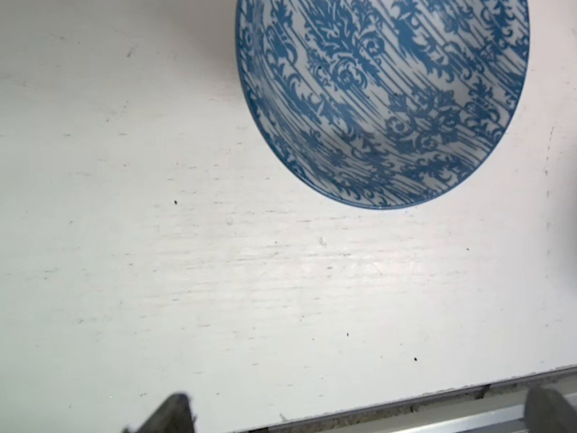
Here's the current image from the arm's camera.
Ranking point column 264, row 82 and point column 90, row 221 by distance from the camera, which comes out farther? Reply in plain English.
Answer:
Point column 90, row 221, I'd say.
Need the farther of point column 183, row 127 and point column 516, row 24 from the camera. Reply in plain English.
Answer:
I think point column 183, row 127.
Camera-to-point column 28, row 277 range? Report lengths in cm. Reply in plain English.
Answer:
The depth is 22.1 cm.
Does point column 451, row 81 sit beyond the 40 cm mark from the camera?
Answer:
No.
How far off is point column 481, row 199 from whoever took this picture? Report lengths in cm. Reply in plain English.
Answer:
The depth is 25.9 cm.
